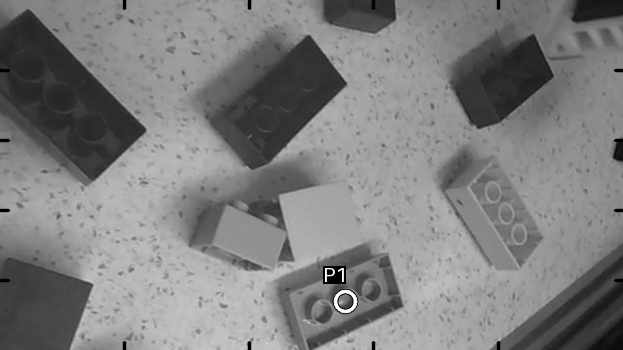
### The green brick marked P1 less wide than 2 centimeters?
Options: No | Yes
No

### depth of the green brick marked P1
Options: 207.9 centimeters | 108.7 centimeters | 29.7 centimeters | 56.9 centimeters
29.7 centimeters

